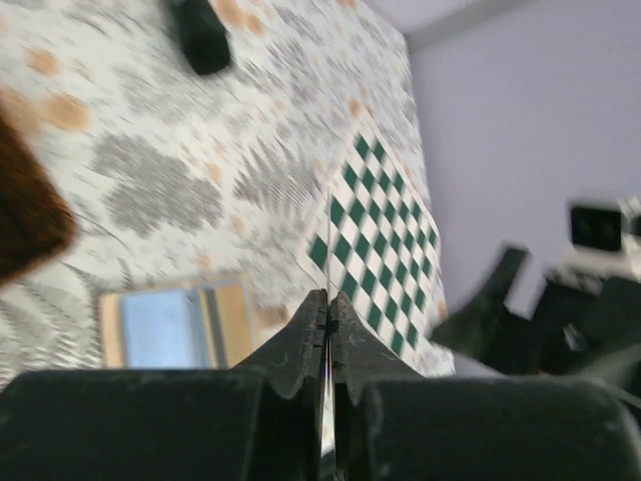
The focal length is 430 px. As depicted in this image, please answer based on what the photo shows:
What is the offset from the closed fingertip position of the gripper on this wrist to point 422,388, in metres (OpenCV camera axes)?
(0.006, -0.009, -0.116)

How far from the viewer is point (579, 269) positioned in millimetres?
324

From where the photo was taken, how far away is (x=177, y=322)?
1.224 ft

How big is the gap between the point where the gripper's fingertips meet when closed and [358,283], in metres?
0.471

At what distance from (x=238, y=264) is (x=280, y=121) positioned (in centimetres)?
19.9

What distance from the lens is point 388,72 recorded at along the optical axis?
820mm

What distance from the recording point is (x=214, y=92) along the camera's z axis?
46.3 cm

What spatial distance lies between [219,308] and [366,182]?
1.170 ft

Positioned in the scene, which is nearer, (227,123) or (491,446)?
(491,446)

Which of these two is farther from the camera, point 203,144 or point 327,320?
point 203,144

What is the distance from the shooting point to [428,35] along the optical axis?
0.903 metres

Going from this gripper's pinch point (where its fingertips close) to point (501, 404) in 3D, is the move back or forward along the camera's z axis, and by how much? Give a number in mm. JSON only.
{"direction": "back", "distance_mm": 117}

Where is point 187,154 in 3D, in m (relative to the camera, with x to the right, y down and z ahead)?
(-0.129, -0.083, 0.422)

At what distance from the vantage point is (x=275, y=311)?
47.9cm

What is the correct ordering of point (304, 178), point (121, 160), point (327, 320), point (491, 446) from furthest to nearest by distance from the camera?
1. point (304, 178)
2. point (121, 160)
3. point (327, 320)
4. point (491, 446)

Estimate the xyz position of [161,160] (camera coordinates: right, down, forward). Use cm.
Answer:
(-14.5, -7.2, 39.7)

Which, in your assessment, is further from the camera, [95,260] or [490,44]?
[490,44]

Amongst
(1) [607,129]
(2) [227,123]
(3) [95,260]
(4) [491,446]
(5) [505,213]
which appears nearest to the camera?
(4) [491,446]

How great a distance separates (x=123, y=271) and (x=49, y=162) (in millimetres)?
96

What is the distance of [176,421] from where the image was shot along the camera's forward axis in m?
0.032

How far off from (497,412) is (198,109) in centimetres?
45.7

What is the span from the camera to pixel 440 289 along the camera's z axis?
84.4 centimetres

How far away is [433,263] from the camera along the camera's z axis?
0.835 metres

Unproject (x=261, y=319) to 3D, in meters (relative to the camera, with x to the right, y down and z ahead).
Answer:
(-0.062, 0.084, 0.460)

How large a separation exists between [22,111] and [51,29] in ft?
0.251

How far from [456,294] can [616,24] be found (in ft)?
1.799

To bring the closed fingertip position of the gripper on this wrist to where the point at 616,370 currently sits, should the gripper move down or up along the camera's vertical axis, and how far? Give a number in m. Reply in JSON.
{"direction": "down", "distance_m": 0.054}
